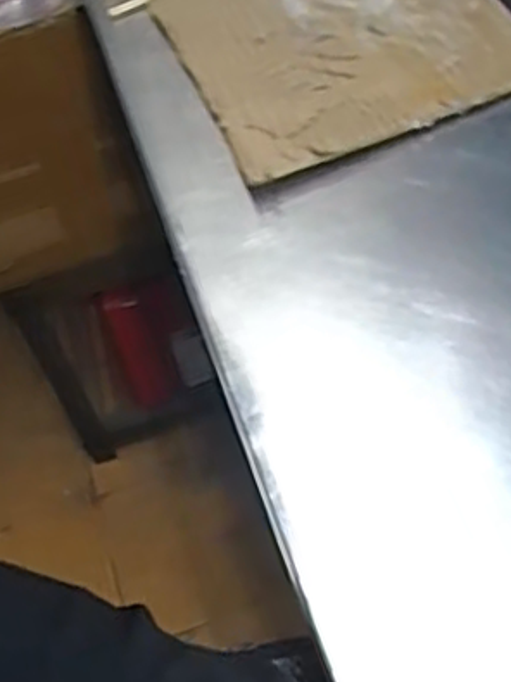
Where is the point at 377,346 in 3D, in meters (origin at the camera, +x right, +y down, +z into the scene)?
(0.055, 0.002, 0.449)

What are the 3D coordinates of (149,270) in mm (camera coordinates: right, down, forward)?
(-114, -77, 1063)

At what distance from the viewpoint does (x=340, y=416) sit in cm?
43.3

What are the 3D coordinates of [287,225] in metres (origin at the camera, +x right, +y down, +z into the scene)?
(0.016, -0.059, 0.502)

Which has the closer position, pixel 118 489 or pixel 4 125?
pixel 4 125

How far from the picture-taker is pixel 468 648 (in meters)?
0.372

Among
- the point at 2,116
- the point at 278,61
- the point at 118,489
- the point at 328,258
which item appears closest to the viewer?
the point at 328,258

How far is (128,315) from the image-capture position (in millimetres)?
1138

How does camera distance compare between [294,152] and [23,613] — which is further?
[294,152]

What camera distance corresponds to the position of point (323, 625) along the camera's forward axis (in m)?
0.388

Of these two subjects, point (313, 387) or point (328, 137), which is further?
point (328, 137)

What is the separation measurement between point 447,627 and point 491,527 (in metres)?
0.043

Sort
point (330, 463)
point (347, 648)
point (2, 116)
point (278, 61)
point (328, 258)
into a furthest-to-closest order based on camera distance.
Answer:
point (2, 116) > point (278, 61) > point (328, 258) > point (330, 463) > point (347, 648)

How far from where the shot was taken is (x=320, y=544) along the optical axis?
40.4 cm

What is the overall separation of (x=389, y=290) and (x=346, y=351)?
39 millimetres

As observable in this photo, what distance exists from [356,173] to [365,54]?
84 mm

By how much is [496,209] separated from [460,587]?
0.626 feet

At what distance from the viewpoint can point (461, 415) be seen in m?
0.424

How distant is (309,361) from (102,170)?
0.497 metres

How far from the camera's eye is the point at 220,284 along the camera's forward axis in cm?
48.3

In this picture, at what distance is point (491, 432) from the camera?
0.417 metres

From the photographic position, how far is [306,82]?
1.773 feet

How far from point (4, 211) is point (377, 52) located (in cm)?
46.3
